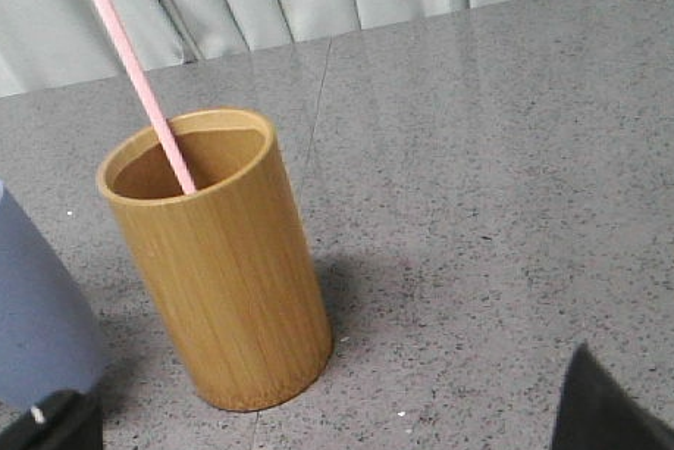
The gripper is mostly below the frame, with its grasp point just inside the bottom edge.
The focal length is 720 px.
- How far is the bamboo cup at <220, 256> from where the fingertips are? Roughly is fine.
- Estimated at 20 centimetres.
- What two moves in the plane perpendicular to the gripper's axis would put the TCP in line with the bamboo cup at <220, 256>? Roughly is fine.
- Shift 4 centimetres to the left and 4 centimetres down.
